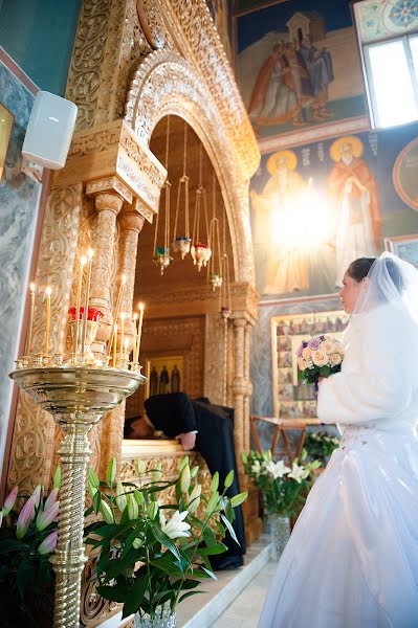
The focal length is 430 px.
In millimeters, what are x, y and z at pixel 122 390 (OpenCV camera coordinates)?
(-299, 265, 1466)

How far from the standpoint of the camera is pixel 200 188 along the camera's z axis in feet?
17.6

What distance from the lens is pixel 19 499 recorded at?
2.16m

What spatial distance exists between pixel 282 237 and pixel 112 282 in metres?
4.97

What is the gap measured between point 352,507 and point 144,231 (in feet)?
16.0

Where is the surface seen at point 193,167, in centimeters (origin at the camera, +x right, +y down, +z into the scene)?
(-20, -186, 543)

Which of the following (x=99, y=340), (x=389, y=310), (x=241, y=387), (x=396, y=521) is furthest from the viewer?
(x=241, y=387)

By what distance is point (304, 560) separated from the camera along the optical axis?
66.4 inches

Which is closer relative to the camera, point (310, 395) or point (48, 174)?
point (48, 174)

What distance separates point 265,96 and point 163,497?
767cm

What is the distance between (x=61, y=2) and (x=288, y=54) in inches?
261

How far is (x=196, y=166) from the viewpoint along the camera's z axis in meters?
5.41

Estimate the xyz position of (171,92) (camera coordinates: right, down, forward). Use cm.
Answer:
(-32, -191, 367)

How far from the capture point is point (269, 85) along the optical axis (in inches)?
328

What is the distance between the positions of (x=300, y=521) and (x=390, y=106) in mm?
8079

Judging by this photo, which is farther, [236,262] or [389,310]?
[236,262]

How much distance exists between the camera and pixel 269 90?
27.2ft

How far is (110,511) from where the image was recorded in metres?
1.77

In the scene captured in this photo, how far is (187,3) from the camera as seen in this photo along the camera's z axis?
13.6 ft

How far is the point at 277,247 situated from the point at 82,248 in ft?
16.4

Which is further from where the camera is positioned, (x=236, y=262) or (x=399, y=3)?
(x=399, y=3)

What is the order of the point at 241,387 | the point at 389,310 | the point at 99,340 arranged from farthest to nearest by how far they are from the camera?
the point at 241,387, the point at 99,340, the point at 389,310

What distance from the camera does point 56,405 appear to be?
141 cm
